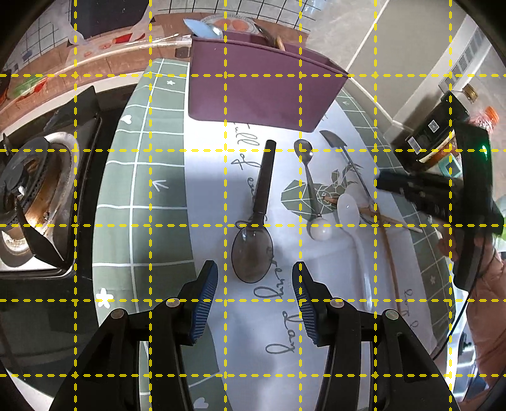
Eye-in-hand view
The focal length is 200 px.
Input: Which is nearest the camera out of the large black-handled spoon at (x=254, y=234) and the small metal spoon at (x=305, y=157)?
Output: the large black-handled spoon
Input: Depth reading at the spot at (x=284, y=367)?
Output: 12.1 centimetres
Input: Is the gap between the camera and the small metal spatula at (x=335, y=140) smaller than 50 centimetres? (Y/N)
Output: Y
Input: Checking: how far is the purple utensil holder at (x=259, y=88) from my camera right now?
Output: 18.5 centimetres
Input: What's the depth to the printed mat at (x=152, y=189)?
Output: 15.3 centimetres
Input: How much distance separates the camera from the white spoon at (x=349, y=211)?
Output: 20.4 centimetres
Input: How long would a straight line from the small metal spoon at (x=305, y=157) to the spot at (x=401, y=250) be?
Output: 18.6 centimetres
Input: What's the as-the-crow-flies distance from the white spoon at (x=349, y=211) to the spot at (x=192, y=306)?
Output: 19.3 centimetres
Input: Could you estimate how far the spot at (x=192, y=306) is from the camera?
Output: 7.3 centimetres
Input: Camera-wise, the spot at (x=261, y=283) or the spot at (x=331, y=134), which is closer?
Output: the spot at (x=261, y=283)
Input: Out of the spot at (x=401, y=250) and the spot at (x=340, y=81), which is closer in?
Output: the spot at (x=340, y=81)
